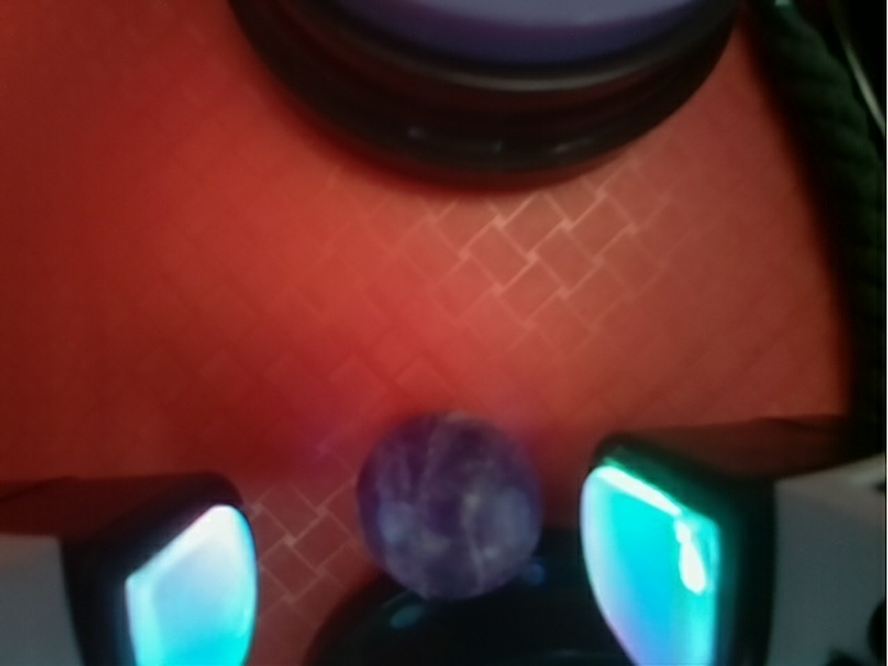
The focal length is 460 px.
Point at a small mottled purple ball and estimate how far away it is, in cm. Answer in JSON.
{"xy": [448, 489], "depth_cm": 5.7}
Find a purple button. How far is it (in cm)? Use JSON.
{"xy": [501, 31], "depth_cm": 4.7}
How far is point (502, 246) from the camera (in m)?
0.077
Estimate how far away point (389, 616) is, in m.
0.069
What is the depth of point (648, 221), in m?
0.077
